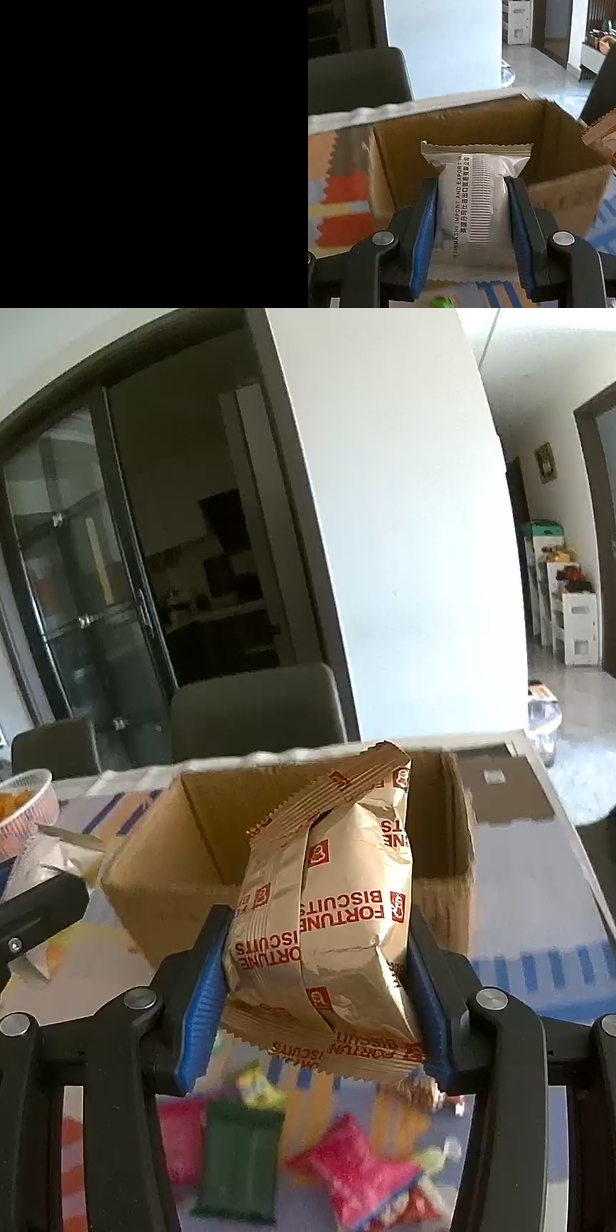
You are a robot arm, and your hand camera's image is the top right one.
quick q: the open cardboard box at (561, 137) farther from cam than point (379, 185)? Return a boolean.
true
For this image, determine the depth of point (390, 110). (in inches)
about 26.3 in
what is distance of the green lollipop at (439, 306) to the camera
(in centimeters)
about 27.0 cm
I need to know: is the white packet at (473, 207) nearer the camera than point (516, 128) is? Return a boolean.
true
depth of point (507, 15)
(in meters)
about 3.262 m
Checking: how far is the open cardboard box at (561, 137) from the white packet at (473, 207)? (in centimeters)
about 26.8 cm
